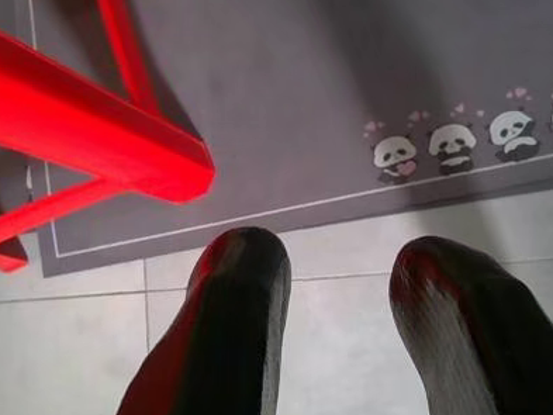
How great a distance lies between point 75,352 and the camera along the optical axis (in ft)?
2.73

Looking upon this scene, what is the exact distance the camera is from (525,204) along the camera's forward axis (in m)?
0.68

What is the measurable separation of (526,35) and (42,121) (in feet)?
1.83

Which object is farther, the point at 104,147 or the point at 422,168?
the point at 422,168

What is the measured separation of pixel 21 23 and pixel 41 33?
0.121ft

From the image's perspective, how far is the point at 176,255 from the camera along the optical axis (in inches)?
31.45

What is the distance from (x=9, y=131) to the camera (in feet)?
1.66

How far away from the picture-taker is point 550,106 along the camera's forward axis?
67.6 centimetres

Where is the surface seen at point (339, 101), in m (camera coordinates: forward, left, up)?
(0.752, -0.083, 0.138)

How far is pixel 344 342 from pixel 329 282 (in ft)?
0.26

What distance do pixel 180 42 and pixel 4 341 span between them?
1.657 feet

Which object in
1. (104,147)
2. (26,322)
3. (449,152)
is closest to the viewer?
(104,147)

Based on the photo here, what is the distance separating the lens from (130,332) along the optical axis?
2.668ft

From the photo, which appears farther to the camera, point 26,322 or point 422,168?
point 26,322

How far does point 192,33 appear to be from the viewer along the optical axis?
0.81 metres

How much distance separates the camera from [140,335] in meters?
0.81

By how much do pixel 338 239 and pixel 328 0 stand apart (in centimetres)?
31.9

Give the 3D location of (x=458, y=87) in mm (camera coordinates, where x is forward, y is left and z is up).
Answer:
(710, -227, 150)

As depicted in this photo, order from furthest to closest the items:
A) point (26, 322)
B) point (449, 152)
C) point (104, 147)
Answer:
point (26, 322)
point (449, 152)
point (104, 147)

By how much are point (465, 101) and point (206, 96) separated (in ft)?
1.13

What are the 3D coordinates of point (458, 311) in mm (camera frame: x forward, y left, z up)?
(76, -25, -14)

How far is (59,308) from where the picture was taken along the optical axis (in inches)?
33.13
